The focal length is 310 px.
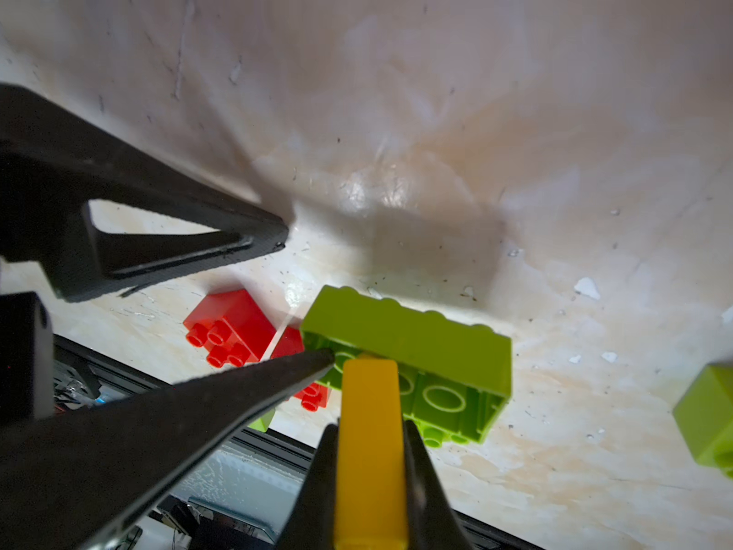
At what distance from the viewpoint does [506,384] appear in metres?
0.087

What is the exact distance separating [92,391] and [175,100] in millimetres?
338

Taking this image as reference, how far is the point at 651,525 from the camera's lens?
0.627 feet

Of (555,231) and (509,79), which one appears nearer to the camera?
(509,79)

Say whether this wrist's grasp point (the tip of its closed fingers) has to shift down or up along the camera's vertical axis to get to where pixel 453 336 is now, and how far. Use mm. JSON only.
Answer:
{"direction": "up", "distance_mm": 30}

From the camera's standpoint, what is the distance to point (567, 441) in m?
0.163

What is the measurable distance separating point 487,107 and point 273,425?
266 mm

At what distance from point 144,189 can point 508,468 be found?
232 mm

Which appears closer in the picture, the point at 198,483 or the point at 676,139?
the point at 676,139

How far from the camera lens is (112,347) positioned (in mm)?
256

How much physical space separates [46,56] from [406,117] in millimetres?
132

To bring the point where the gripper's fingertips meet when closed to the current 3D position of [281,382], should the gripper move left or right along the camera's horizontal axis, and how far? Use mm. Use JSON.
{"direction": "left", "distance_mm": 23}

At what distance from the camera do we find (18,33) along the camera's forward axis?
0.106 metres

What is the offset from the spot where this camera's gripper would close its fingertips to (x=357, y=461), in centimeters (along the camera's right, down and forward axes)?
(-0.3, -0.7, -2.4)

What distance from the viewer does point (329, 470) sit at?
7.5 centimetres

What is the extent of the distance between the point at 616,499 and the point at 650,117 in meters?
0.208

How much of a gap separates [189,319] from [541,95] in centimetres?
17.1

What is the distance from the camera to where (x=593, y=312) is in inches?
4.39

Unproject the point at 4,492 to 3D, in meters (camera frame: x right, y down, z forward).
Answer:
(-0.049, 0.028, 0.043)

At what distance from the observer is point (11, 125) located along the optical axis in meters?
0.067

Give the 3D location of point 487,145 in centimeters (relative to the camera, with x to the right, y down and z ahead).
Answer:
(3.5, -3.5, 8.7)

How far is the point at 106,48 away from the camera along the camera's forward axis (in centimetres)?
10.0

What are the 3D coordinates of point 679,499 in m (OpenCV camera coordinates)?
(0.166, 0.111, 0.167)

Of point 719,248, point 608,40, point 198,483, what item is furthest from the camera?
point 198,483

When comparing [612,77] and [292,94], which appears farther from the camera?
[292,94]

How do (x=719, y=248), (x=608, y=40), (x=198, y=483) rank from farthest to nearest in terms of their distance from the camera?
(x=198, y=483), (x=719, y=248), (x=608, y=40)

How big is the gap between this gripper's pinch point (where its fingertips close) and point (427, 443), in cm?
3.6
